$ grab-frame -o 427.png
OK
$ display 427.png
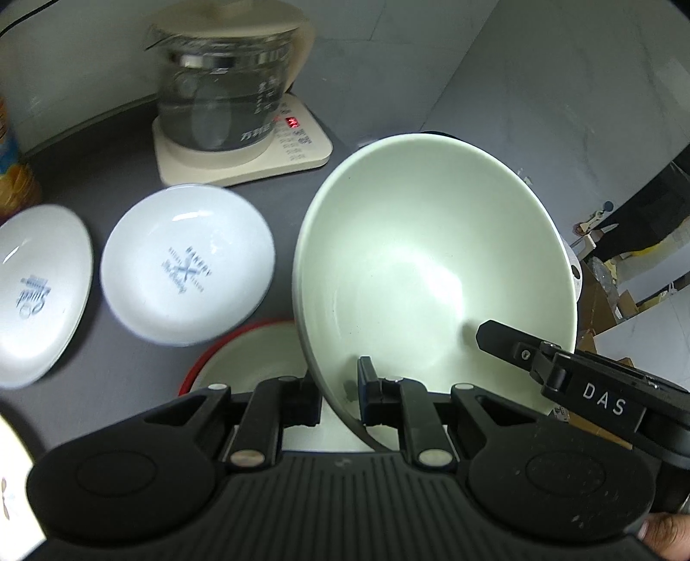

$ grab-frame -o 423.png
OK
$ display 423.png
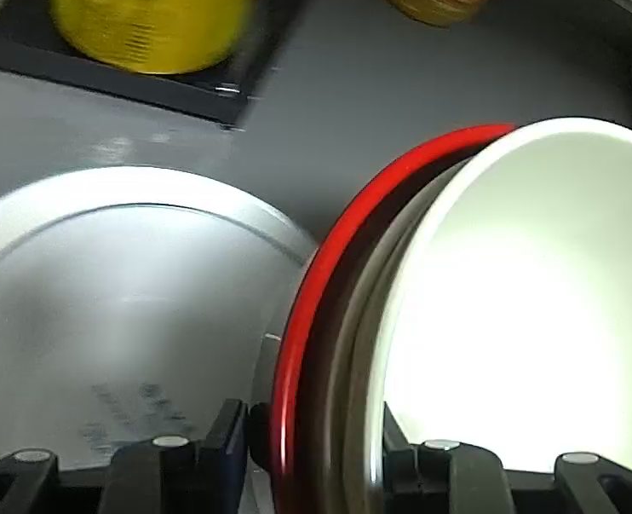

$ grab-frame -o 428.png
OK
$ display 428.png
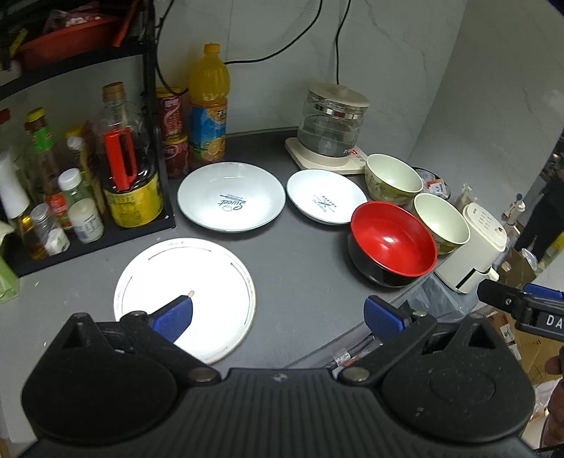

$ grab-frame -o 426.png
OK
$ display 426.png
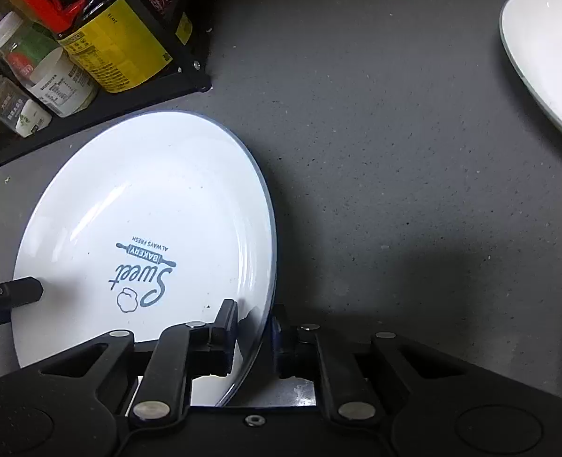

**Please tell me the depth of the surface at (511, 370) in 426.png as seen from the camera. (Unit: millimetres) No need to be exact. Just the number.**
135

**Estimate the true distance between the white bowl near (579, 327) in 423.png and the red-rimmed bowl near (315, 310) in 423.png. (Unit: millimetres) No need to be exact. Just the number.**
106

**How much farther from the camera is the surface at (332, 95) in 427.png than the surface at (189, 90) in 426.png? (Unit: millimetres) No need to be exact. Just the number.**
309

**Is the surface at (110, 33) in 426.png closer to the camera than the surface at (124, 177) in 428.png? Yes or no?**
yes

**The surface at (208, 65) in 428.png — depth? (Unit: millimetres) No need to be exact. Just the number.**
387

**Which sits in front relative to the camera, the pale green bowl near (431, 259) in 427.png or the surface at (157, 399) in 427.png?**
pale green bowl near (431, 259) in 427.png

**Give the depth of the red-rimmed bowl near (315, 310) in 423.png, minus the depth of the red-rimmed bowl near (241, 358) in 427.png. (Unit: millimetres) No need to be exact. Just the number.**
-51

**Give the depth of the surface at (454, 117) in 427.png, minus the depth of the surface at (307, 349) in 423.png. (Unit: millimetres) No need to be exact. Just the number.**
668

